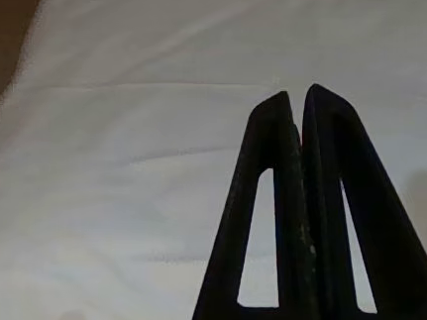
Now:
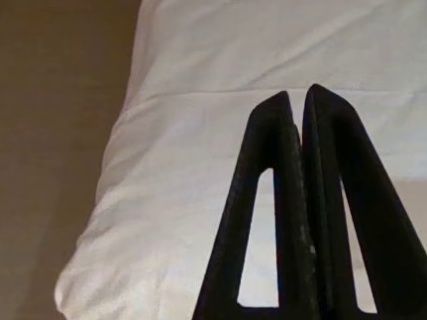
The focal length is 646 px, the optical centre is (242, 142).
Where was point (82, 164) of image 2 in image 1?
hidden
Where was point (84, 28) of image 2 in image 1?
hidden
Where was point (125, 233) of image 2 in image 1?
out of view
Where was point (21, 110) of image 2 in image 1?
out of view
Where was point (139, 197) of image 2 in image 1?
out of view
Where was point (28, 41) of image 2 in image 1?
out of view
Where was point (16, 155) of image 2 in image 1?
out of view
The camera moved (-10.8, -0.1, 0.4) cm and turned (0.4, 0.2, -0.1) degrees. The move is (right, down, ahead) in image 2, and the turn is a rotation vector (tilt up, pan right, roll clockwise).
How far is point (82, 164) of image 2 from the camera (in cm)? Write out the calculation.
Match in image 1: hidden, so can't triangulate
Depth ≈ 124.8 cm
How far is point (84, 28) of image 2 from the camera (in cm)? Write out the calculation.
Match in image 1: hidden, so can't triangulate
Depth ≈ 154.7 cm
